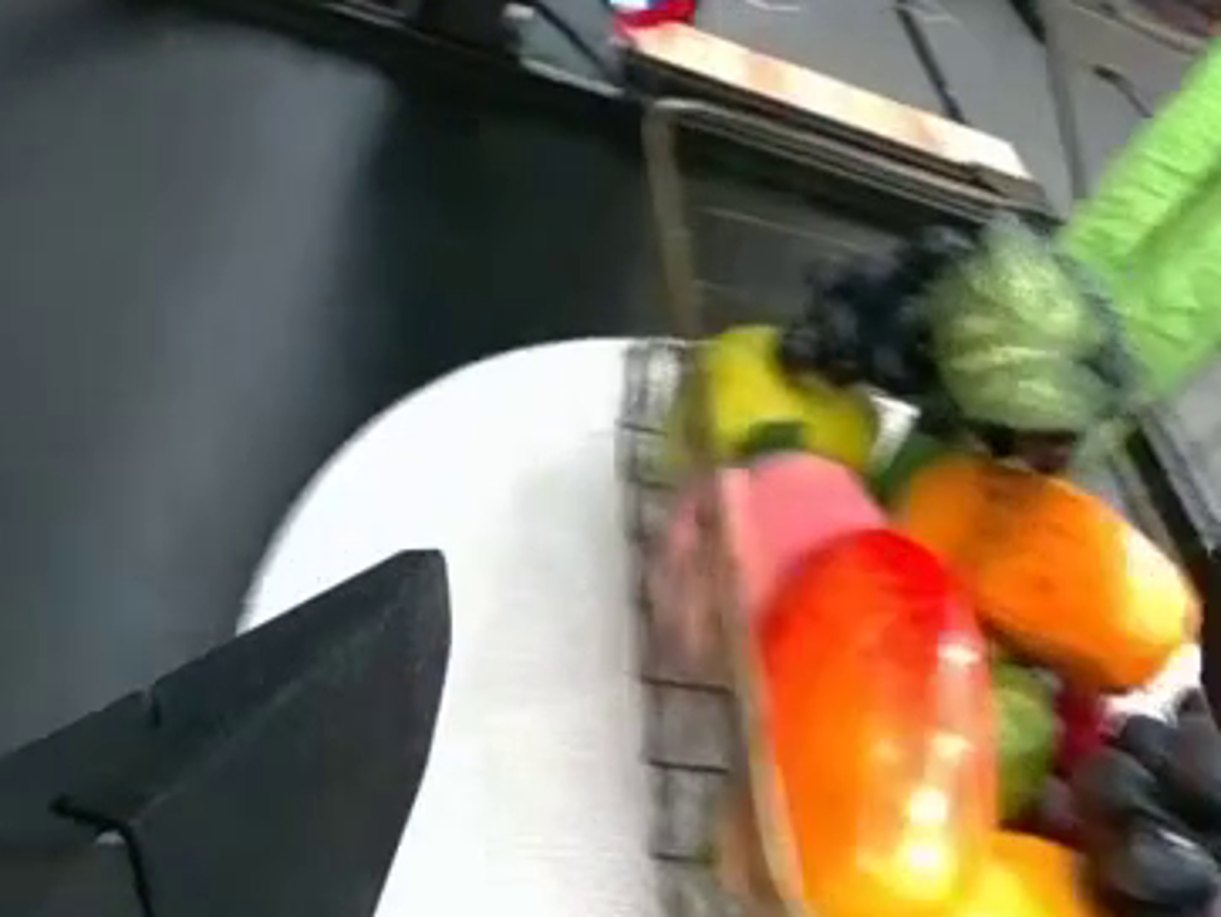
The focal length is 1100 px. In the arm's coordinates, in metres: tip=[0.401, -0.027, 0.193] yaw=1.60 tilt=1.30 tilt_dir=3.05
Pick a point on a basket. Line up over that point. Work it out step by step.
Basket: at (706, 871)
Spot straight below the gripper: below the image
Error right in the image ~ 0.056 m
Error up in the image ~ 0.087 m
Image right, in the arm's axes = (cos(yaw), sin(yaw)) = (cos(1.60), sin(1.60)) = (-0.029, 1.000)
Image up, in the arm's axes = (-sin(yaw), cos(yaw)) = (-1.000, -0.029)
Move = error right * image right + error up * image up = 0.056 * (-0.029, 1.000) + 0.087 * (-1.000, -0.029) = (-0.089, 0.053) m
Goal = tip + move = (0.401, -0.027) + (-0.089, 0.053) = (0.312, 0.026) m
Distance to move = sqrt((-0.089)**2 + 0.053**2) = 0.104 m
Lined up to begin with (within 0.02 m)? 0.104 >= 0.02, so no
